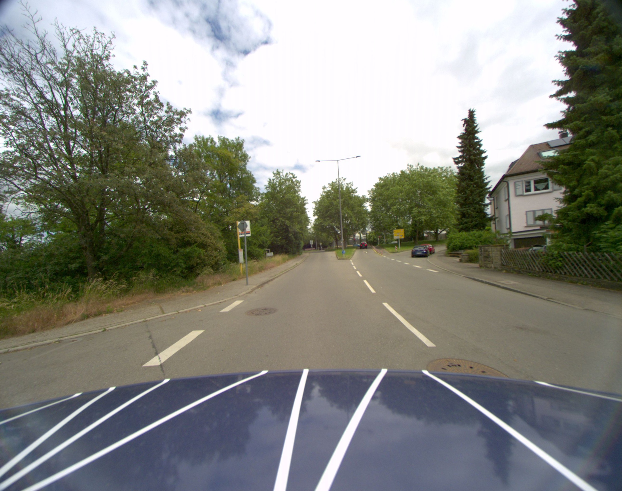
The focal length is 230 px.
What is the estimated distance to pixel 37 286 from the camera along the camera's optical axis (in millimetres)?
7507

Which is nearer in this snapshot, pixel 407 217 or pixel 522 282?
pixel 522 282

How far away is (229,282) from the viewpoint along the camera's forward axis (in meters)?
12.0

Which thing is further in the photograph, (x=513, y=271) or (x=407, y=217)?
(x=407, y=217)

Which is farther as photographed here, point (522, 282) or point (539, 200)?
point (539, 200)

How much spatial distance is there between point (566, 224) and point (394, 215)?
56.4 metres

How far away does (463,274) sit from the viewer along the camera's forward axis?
1243 centimetres

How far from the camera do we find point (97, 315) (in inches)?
259

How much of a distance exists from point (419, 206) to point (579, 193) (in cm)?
4896

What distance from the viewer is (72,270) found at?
7891 millimetres

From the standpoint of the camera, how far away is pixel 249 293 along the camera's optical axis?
926 centimetres

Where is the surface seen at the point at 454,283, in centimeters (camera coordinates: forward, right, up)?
(1029, 632, -166)

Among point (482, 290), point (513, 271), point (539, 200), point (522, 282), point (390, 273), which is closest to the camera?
point (482, 290)

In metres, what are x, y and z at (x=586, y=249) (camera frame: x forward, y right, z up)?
(8.53, 9.89, -0.14)

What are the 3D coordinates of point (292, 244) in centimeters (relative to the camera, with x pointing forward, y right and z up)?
(3696, -302, 10)

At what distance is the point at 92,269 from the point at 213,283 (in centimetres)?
433

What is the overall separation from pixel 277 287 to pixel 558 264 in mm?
10873

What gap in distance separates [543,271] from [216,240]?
14.9 meters

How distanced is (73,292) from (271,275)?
9760 millimetres

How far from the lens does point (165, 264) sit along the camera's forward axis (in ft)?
34.4

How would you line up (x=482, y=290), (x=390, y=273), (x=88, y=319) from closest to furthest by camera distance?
1. (x=88, y=319)
2. (x=482, y=290)
3. (x=390, y=273)

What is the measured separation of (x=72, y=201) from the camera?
7933mm

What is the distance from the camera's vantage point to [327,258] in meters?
32.5
